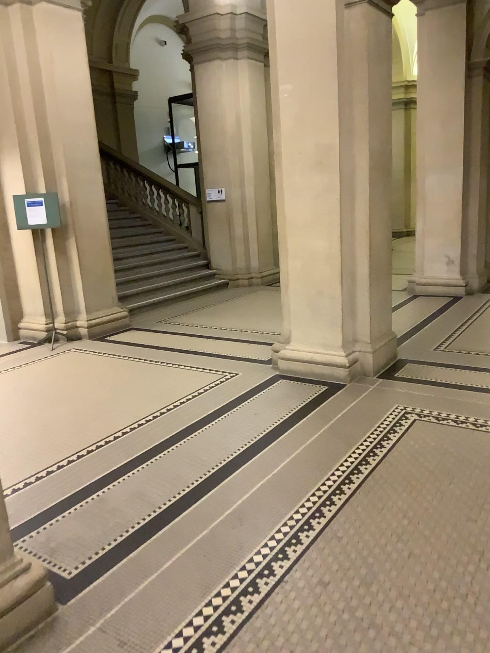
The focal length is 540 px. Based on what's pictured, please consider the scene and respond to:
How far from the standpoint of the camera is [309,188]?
179 inches

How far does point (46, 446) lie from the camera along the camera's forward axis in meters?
3.78

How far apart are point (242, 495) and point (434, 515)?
3.30 feet

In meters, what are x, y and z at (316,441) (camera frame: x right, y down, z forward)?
(0.48, 0.81, 3.60)

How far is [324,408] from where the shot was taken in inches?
163

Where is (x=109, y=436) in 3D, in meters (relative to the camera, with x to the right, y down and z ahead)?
(-0.96, 0.84, 3.88)

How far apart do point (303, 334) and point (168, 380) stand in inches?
51.5

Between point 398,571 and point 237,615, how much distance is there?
2.37 ft

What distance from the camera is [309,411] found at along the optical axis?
4098 mm

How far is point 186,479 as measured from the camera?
10.5ft

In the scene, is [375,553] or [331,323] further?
[331,323]

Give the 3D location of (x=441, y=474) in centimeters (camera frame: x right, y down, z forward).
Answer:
(112, 88, 307)

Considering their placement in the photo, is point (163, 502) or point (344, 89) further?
point (344, 89)

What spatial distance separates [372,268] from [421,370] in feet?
3.29

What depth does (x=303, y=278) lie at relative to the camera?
15.6 ft

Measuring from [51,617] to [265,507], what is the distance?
3.75ft

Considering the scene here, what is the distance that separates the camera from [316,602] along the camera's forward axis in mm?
2184

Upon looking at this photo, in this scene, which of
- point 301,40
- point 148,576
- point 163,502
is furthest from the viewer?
point 301,40

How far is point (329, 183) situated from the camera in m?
4.45

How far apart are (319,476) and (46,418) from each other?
2297mm

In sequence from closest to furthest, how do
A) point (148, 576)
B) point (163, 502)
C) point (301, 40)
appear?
point (148, 576), point (163, 502), point (301, 40)

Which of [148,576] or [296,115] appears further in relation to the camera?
[296,115]

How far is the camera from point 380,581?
2.28m
